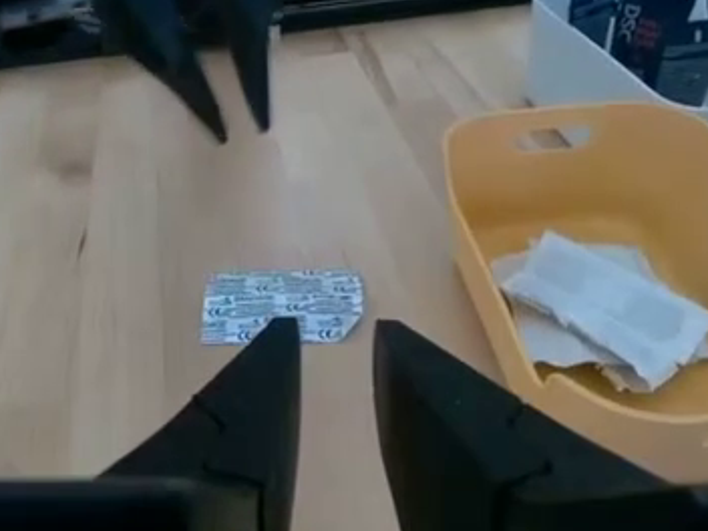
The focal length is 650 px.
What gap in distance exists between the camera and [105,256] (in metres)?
0.400

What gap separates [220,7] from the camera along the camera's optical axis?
10.72 inches

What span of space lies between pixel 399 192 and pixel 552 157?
0.345 ft

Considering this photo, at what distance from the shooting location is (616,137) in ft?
1.287

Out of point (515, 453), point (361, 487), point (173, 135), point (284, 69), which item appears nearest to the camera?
point (515, 453)

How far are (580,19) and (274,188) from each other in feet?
0.804

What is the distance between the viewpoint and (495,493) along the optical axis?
0.213 feet

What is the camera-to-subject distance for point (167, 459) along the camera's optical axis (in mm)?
61

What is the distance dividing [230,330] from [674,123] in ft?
0.886

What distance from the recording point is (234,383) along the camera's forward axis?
3.12 inches

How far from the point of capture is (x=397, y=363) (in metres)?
0.093

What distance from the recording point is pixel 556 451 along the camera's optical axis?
0.068 m

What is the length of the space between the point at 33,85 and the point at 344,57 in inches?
11.48

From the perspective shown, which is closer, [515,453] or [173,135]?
[515,453]

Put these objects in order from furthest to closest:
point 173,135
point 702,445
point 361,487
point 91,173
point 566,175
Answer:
point 173,135, point 91,173, point 566,175, point 361,487, point 702,445

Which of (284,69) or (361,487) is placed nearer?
(361,487)

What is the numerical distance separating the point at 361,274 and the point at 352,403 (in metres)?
0.091

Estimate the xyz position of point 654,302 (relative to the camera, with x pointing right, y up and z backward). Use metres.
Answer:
(0.151, -0.018, -0.351)

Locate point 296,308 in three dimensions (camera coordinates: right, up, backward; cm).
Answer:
(-3.3, -2.4, -36.8)

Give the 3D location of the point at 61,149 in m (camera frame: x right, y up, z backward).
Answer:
(-0.231, 0.091, -0.490)

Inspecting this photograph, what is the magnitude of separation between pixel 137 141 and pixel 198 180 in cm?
7.7

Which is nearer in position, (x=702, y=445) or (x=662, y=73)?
(x=702, y=445)

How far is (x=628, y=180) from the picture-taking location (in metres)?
0.404
